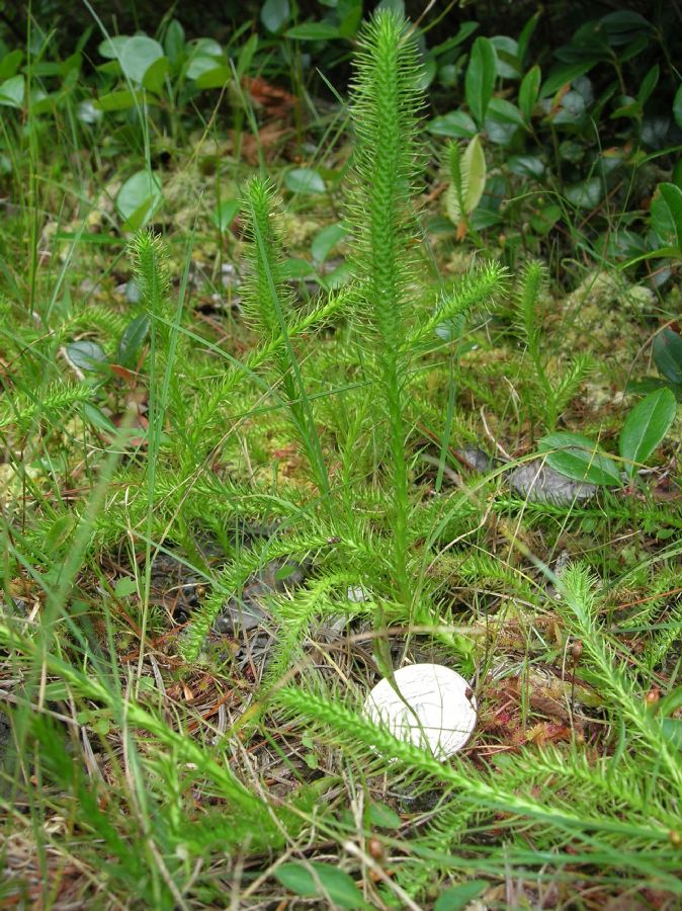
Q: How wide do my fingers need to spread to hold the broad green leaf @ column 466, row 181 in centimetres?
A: 1.2 centimetres
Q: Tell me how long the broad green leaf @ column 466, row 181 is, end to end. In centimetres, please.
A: 3.1 centimetres
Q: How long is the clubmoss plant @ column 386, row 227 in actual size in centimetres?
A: 13.5 centimetres
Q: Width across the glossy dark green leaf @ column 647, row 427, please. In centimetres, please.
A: 1.1 centimetres
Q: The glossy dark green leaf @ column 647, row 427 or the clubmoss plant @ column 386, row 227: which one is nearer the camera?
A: the clubmoss plant
